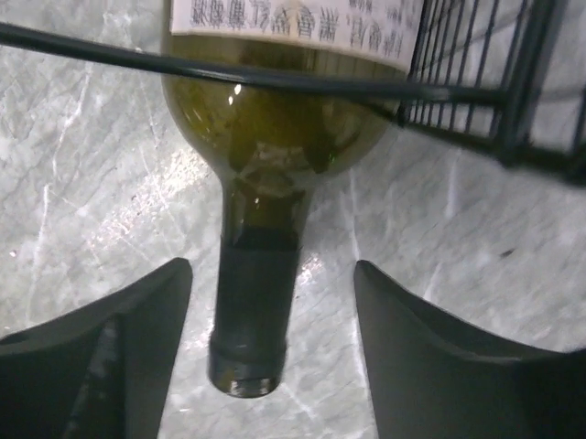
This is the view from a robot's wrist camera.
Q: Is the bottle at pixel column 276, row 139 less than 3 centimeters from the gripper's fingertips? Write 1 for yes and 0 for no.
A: 0
